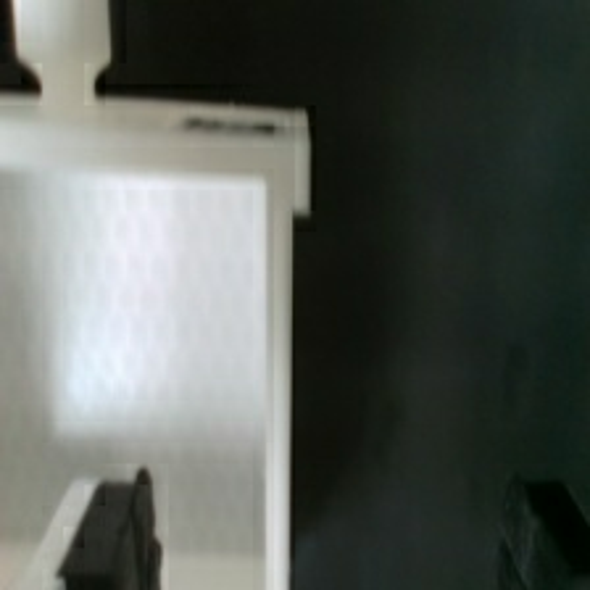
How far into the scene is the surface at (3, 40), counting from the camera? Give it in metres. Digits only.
0.117
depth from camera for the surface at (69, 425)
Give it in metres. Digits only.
0.134
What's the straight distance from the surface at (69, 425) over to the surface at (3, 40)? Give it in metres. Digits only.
0.067
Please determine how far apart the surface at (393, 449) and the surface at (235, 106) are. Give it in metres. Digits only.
0.078
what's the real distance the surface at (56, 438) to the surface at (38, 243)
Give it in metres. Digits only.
0.036
